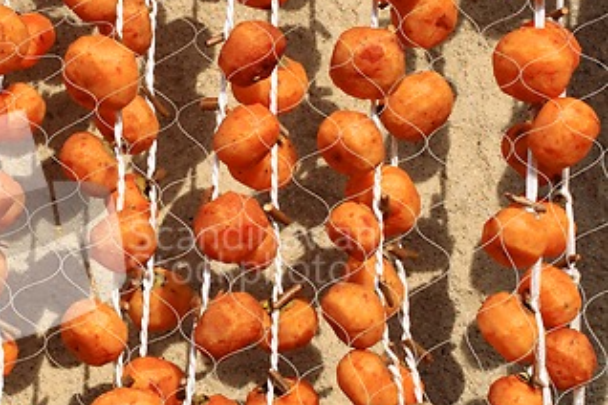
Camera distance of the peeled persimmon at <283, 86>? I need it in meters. 1.49 m.
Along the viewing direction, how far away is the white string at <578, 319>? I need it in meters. 1.46 m.
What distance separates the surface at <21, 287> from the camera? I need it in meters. 1.57 m.
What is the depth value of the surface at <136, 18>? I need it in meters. 1.50 m.
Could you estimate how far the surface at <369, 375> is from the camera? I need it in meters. 1.42 m.
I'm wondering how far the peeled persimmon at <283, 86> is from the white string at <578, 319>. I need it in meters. 0.28 m.
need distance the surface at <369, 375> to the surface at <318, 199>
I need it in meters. 0.21 m.
